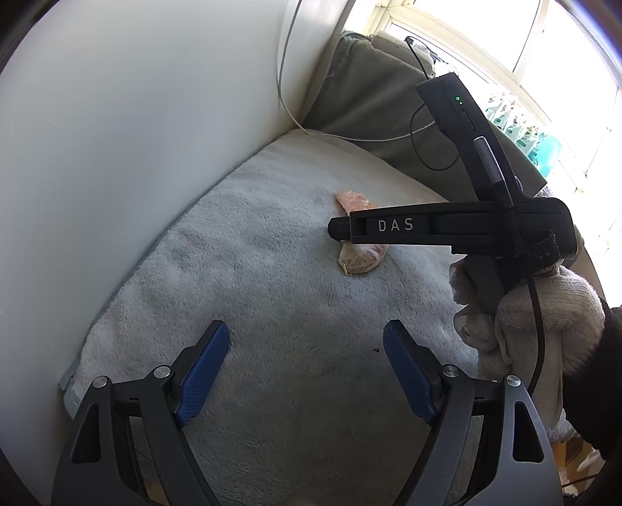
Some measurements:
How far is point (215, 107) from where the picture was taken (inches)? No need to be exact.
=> That's 5 in.
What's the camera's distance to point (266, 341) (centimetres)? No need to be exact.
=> It's roughly 12 cm from the lens.
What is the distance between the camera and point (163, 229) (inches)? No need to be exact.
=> Estimated at 6 in.
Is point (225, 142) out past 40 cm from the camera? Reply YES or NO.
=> NO
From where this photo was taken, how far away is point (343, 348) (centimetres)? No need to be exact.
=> It's about 13 cm away.
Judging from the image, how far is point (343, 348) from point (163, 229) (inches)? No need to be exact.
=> About 6 in, straight-line.
